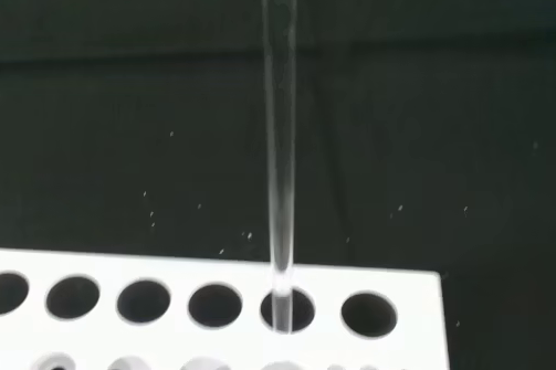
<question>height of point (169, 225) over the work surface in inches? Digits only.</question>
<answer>0.0</answer>
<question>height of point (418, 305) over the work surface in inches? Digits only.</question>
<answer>3.5</answer>
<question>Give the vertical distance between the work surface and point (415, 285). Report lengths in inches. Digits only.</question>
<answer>3.5</answer>
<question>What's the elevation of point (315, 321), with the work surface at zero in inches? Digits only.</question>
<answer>3.5</answer>
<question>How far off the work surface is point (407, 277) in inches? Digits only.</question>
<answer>3.5</answer>
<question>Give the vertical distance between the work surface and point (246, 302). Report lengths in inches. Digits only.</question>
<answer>3.5</answer>
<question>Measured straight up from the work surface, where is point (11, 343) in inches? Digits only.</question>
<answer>3.5</answer>
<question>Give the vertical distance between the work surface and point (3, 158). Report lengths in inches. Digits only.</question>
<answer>0.0</answer>
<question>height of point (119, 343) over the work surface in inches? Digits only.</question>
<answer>3.5</answer>
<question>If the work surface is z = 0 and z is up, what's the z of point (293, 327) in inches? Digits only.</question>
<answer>3.2</answer>
